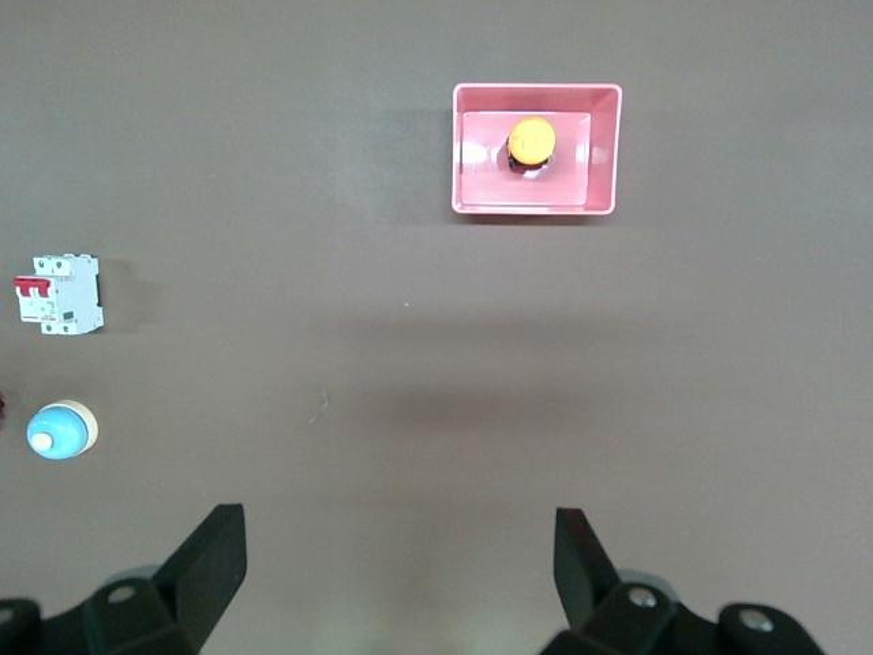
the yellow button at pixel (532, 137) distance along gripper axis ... 0.302m
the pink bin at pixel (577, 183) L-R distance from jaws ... right 0.152m
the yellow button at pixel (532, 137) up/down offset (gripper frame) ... up 0.188m
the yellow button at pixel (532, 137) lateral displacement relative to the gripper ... right 0.092m
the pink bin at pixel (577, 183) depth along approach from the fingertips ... 0.383m
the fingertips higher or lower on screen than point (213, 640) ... higher
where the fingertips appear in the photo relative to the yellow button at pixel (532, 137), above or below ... below
